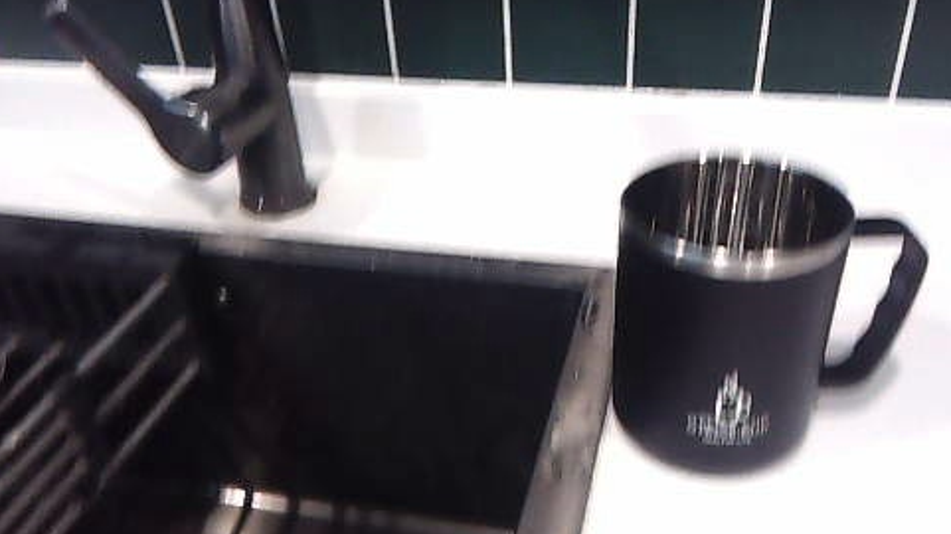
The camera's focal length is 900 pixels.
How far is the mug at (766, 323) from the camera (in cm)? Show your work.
Actual size ≈ 12.2 cm
Opposite edges: (757, 466), (778, 162)
Size in the image = √((778 - 757)² + (466 - 162)²) = 305 px
Distance from the camera = focal length × actual size / size in the image = 900 × 12.2 / 305 = 36.0 cm
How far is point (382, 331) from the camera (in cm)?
53.2
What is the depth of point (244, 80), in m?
0.515
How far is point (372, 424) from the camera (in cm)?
57.6
